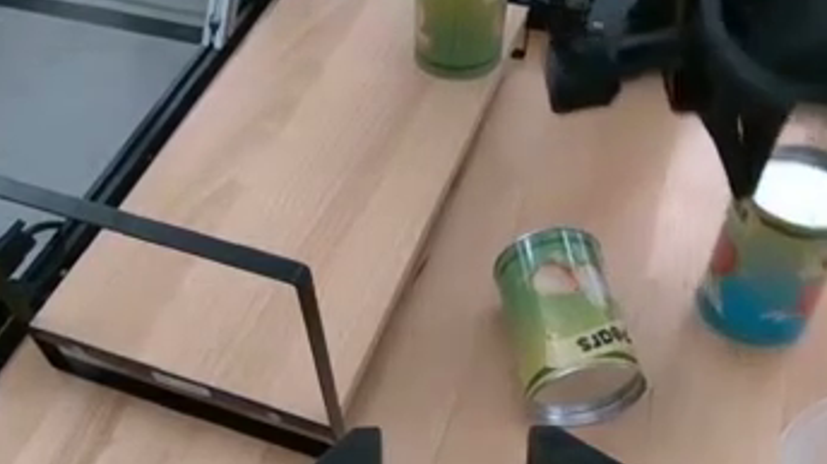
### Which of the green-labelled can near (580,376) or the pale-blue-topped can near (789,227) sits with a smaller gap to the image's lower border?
The green-labelled can

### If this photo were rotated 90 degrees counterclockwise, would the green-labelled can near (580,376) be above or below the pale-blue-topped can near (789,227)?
Below

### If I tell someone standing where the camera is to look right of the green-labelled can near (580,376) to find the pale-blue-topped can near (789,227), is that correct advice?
Yes

